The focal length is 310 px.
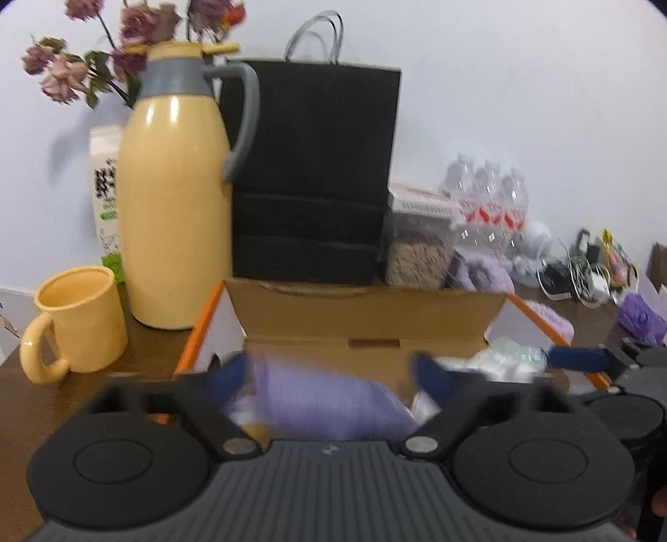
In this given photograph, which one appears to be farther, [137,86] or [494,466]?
[137,86]

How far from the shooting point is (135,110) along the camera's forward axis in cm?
24.3

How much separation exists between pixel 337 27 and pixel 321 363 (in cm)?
53.3

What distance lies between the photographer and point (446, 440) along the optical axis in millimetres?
61

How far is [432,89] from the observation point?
0.469 meters

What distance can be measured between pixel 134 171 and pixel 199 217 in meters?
0.086

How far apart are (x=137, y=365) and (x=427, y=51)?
2.111 feet

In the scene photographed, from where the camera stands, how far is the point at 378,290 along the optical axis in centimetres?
31.6

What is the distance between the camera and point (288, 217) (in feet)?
1.449

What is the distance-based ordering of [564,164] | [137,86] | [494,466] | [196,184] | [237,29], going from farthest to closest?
1. [564,164]
2. [237,29]
3. [137,86]
4. [196,184]
5. [494,466]

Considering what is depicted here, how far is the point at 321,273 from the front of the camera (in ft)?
1.550

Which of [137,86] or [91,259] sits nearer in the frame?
[137,86]

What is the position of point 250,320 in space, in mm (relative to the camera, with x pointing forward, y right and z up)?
(312, -84, -43)

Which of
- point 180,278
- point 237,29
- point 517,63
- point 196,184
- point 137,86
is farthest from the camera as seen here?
point 517,63

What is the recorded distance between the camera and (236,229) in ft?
1.455

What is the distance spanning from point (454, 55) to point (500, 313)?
1.540 ft

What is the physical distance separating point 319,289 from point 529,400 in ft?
0.804

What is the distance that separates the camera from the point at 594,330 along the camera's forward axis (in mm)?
405

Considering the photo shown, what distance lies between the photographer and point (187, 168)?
0.265 meters

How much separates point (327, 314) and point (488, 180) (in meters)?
0.432

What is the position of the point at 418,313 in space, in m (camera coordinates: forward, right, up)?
(0.334, 0.095, -0.038)

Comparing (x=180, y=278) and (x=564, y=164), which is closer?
(x=180, y=278)

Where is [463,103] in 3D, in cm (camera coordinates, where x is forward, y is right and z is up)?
(48.1, 24.6, 32.9)
